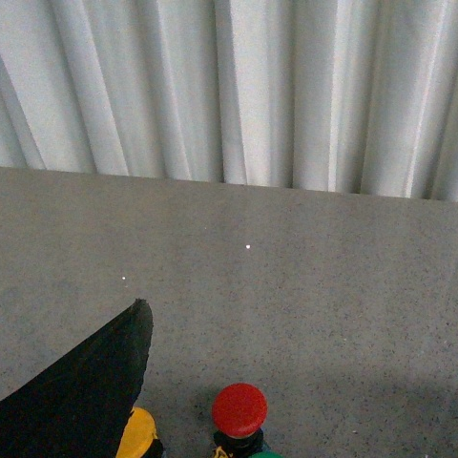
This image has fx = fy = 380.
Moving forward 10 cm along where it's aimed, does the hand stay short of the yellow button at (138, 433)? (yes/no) no
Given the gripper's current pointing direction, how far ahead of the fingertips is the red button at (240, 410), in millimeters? 86 mm
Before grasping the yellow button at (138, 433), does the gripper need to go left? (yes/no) yes
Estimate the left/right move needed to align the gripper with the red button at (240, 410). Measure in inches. 1.1 in left
